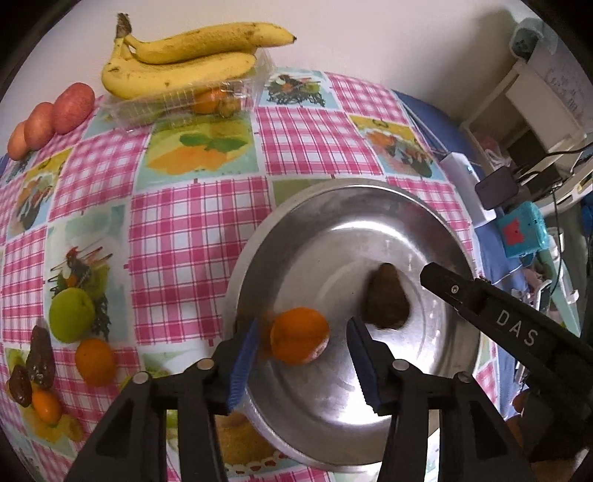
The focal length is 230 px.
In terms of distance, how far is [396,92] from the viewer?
0.33 metres

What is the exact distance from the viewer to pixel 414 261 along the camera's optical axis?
205mm

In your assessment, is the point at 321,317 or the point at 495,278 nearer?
the point at 321,317

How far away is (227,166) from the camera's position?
7.29 inches

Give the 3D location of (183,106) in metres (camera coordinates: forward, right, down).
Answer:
(0.172, -0.120, -0.159)

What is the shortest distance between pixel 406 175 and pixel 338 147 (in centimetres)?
8.8

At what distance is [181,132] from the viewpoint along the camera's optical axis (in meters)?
0.19

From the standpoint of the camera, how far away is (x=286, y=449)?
0.11 m

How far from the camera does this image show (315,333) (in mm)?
137

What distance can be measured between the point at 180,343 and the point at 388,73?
51.5cm

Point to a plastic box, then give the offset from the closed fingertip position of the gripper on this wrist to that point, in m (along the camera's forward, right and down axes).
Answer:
(189, 100), offset (0.038, -0.111, -0.197)

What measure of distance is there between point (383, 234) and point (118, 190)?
0.26 m

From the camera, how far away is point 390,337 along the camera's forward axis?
0.18 metres

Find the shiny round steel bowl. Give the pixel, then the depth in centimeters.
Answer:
[437, 223], 19.1 centimeters

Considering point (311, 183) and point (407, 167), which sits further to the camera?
point (407, 167)

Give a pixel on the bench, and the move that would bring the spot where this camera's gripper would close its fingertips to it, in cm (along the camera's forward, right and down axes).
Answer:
[192,230], offset (3.4, -8.4, -5.8)

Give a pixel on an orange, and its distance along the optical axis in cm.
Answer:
[299,336], 13.2 cm

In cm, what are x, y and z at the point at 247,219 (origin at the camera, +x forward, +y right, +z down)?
(17.7, -4.2, -3.3)

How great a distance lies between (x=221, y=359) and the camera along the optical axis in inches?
3.04

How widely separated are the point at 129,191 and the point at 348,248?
0.677 ft

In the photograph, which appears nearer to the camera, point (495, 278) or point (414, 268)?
point (414, 268)
